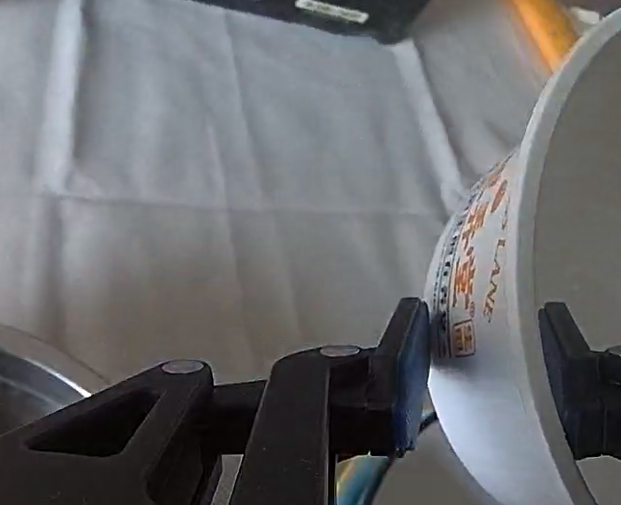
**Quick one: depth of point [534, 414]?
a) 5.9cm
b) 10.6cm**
b

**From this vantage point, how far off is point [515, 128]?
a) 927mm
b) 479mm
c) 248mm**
b

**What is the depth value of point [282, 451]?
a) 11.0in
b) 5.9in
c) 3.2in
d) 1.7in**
c

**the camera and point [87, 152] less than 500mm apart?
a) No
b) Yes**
b

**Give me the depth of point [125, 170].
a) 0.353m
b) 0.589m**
a

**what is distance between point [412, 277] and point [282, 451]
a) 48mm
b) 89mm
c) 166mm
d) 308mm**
d

